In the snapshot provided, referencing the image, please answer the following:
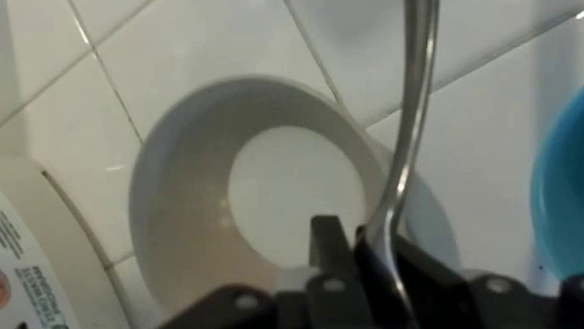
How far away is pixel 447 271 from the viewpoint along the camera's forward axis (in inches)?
5.27

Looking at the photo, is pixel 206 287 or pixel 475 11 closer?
pixel 475 11

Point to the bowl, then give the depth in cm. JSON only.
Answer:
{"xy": [185, 214], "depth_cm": 29.6}

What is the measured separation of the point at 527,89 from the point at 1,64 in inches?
11.75

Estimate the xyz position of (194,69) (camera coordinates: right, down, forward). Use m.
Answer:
(-0.051, -0.049, 0.320)

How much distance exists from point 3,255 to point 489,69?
239mm

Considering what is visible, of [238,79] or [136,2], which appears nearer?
[238,79]

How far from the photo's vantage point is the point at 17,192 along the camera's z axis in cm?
32.3

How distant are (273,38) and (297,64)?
0.017 meters

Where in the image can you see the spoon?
(420, 35)

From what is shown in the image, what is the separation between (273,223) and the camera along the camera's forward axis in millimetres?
315

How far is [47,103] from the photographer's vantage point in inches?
14.34

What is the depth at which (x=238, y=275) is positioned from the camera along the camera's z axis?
11.88 inches

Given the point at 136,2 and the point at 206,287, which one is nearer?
the point at 206,287

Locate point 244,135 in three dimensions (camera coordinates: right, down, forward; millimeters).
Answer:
(-24, -15, 311)

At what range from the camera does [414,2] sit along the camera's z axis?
15.7 cm

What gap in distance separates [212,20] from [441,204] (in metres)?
0.142

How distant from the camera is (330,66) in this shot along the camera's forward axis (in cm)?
29.1

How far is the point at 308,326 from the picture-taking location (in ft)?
0.385
